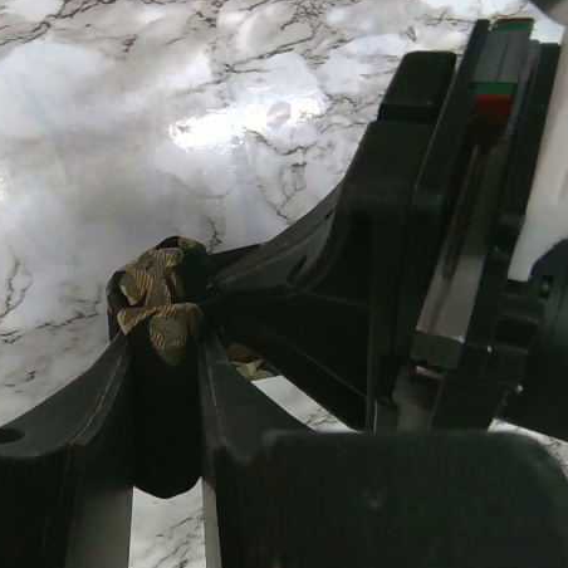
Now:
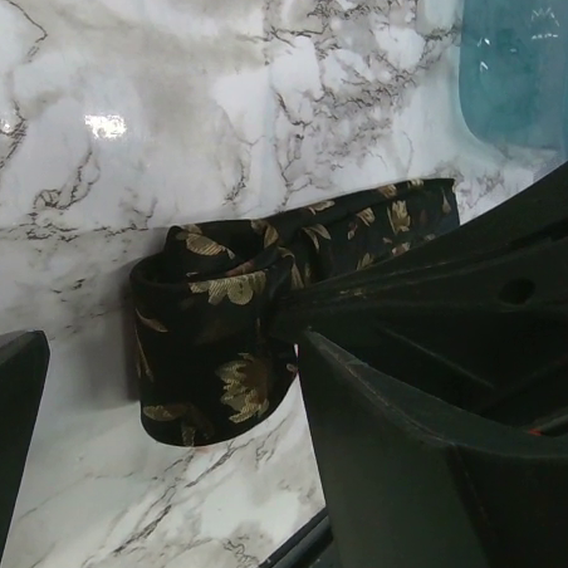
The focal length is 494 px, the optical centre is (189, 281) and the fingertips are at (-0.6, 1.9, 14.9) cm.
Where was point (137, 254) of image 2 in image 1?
[91, 339]
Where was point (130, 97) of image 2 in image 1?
[49, 203]
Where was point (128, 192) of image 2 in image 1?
[67, 287]
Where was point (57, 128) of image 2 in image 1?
out of view
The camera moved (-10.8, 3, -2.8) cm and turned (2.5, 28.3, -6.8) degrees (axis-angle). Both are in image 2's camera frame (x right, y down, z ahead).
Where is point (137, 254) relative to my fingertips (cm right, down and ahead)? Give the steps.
In image 1: (91, 339)
Lens distortion: small
With the camera's turn undone = (91, 339) rotated by (-2.5, -28.3, 6.8) degrees = (-230, 348)
Parallax in x = -230 - 137 = -367 px
Pixels from centre = -230 - 189 = -419 px
Depth = (focal length * move right - pixels from centre * move ahead) / parallax = (494 * (-10.8) - (-419) * (-2.8)) / (-367) = (-5335.2 - 1173.2) / (-367) = -6508.4 / (-367) = 17.7 cm
Right of the camera = (x - centre x) * depth / focal length = (137 - 189) * 17.7 / 494 = -1.9 cm
Down from the camera = (y - centre y) * depth / focal length = (254 - 281) * 17.7 / 494 = -1.0 cm
From the fingertips = (right, down, depth) - fingertips = (-1.9, -1.0, 17.7) - (-0.6, 1.9, 14.9) = (-1.3, -2.9, 2.8) cm
Between the fingers? no
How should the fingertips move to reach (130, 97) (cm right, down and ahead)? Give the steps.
In image 1: (49, 203)
Lens distortion: small
With the camera's turn undone = (49, 203) rotated by (-2.5, -28.3, 6.8) degrees = (-272, 164)
Parallax in x = -272 - 130 = -402 px
Pixels from centre = -272 - 189 = -461 px
Depth = (focal length * move right - pixels from centre * move ahead) / parallax = (494 * (-10.8) - (-461) * (-2.8)) / (-402) = (-5335.2 - 1290.8) / (-402) = -6626 / (-402) = 16.5 cm
Right of the camera = (x - centre x) * depth / focal length = (130 - 189) * 16.5 / 494 = -2.0 cm
Down from the camera = (y - centre y) * depth / focal length = (97 - 281) * 16.5 / 494 = -6.1 cm
From the fingertips = (right, down, depth) - fingertips = (-2.0, -6.1, 16.5) - (-0.6, 1.9, 14.9) = (-1.4, -8.0, 1.6) cm
Between the fingers? no
